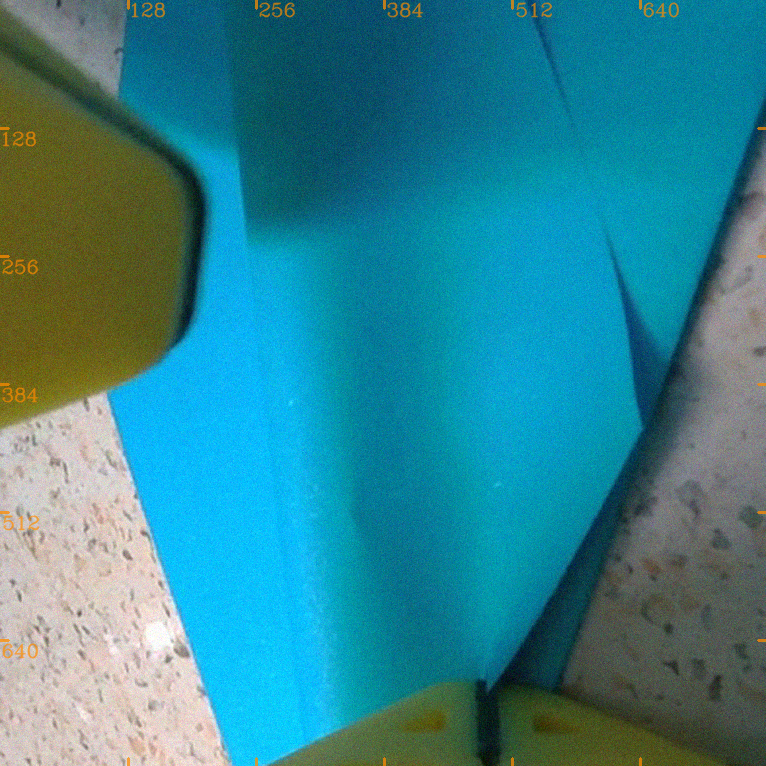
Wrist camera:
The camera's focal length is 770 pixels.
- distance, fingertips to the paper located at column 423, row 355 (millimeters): 45
